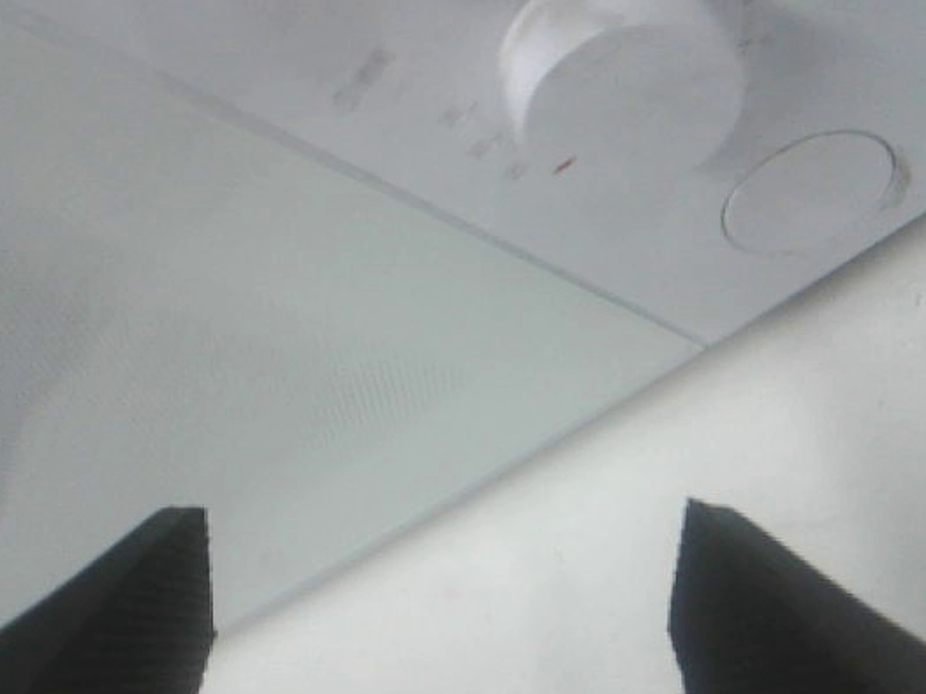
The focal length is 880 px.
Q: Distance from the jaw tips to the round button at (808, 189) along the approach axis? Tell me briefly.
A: About 0.078m.
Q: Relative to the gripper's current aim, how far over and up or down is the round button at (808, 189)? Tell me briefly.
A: About 0.078m right and 0.037m up.
